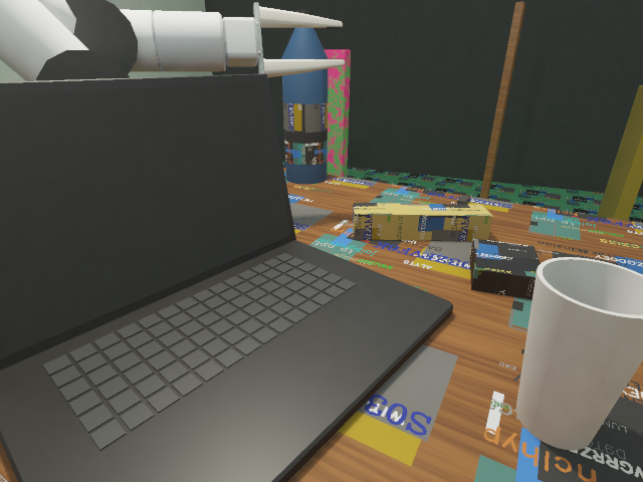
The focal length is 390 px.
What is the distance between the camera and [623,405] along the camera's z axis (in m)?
0.29

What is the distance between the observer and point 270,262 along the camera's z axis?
46.3 cm

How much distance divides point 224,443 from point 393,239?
1.210 feet

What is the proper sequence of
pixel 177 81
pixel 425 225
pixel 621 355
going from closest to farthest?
pixel 621 355, pixel 177 81, pixel 425 225

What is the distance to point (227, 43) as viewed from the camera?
0.48 m

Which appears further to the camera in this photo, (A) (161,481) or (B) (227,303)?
(B) (227,303)

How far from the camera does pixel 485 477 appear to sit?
24.0 centimetres

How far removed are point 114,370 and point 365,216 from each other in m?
0.35

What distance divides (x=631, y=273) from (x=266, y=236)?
358 mm

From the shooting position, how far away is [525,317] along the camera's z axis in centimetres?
38.8

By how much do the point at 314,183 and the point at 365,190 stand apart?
10.8 centimetres

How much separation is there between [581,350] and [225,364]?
24.2cm

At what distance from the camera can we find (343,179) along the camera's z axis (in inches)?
32.70

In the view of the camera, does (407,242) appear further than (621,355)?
Yes

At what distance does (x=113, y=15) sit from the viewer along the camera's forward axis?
1.394ft

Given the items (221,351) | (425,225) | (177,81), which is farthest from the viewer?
(425,225)

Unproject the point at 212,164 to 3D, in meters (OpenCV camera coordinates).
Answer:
(-0.118, -0.083, 0.422)

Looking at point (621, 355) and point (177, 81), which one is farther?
point (177, 81)

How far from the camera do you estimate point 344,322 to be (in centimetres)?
36.0

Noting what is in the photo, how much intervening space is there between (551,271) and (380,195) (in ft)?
1.60

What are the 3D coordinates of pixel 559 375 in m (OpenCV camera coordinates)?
(0.143, 0.081, 0.235)

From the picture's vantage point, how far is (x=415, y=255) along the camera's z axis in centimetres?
50.9

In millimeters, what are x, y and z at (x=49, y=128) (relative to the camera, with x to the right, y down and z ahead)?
(-217, -90, 312)
